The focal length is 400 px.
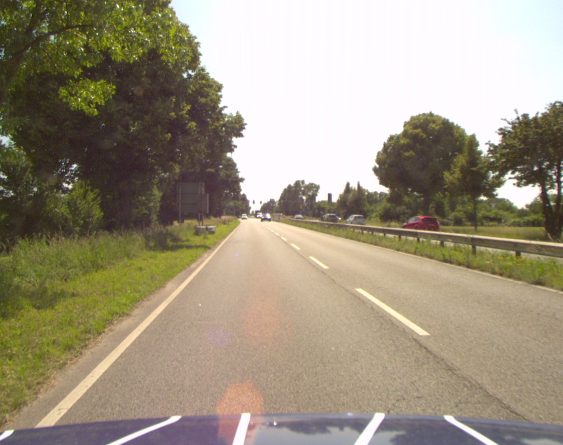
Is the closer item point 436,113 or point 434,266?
point 434,266

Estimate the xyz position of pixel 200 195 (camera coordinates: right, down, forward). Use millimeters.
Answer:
(-6083, -1976, 28654)

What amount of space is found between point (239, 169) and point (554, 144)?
44236 mm

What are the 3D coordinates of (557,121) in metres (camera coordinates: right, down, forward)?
(16.46, -6.09, 25.41)

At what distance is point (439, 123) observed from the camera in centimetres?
5133

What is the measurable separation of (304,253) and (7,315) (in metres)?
11.4

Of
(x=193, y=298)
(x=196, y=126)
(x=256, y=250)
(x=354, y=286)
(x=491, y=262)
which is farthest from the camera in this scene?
(x=196, y=126)

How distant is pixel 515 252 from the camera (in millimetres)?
10396

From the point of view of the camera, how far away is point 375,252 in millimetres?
16156

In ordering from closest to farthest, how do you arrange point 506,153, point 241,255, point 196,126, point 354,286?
1. point 354,286
2. point 241,255
3. point 196,126
4. point 506,153

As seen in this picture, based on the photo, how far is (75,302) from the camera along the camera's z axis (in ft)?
22.6

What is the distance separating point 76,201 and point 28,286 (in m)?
24.0

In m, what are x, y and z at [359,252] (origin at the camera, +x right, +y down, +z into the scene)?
(3.05, 1.20, 16.31)

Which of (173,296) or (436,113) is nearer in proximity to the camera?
(173,296)

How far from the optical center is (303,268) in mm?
11852

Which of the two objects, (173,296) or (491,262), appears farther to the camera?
(491,262)

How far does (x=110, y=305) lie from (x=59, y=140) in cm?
1246

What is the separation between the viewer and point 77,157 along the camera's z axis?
55.8ft

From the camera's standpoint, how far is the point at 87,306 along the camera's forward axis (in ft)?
22.3

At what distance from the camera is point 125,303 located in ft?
23.1

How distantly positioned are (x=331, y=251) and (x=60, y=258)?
1098cm

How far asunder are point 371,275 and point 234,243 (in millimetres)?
12501

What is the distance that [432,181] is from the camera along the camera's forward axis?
49.2 metres
